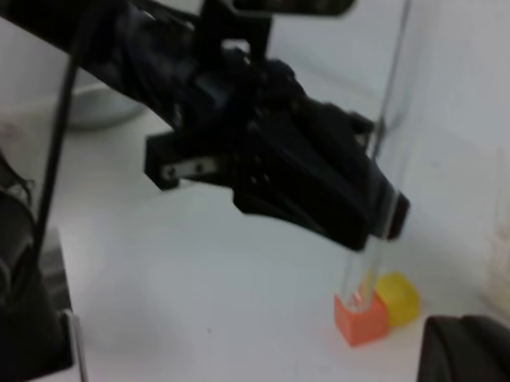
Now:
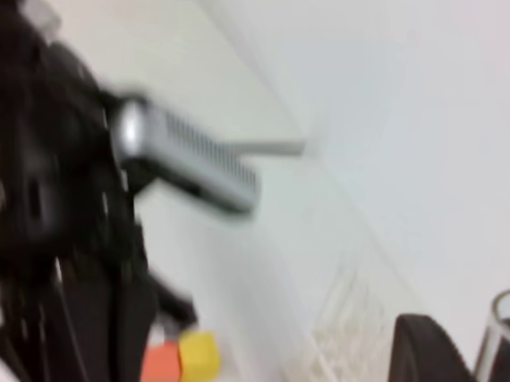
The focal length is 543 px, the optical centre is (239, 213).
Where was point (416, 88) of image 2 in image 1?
[493, 7]
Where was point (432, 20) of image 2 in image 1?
out of view
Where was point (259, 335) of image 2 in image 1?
[442, 271]
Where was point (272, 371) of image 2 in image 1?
[470, 296]
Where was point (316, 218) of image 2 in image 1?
[446, 169]
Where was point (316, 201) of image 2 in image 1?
[439, 156]
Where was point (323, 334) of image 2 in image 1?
[506, 234]
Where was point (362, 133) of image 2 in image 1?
[458, 76]
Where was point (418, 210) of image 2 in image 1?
out of view
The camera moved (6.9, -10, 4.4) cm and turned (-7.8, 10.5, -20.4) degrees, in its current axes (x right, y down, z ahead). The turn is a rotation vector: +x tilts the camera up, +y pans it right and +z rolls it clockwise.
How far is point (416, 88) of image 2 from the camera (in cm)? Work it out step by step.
In image 1: (493, 7)
Lens distortion: small
Without the rotation = (493, 7) rotated by (7.8, -10.5, 20.4) degrees = (456, 23)
Disparity in y = 23 − 88 = -65 px
Pixels from centre = 23 − 213 = -190 px
Depth = (focal length × move down − pixels from centre × move ahead) / disparity = (543 × (-10) − (-190) × 4.4) / (-65) = (-5430 − (-836)) / (-65) = -4594 / (-65) = 70.7 cm
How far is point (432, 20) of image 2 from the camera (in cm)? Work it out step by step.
In image 1: out of view, so can't triangulate
Depth by eye ≈ 67.8 cm
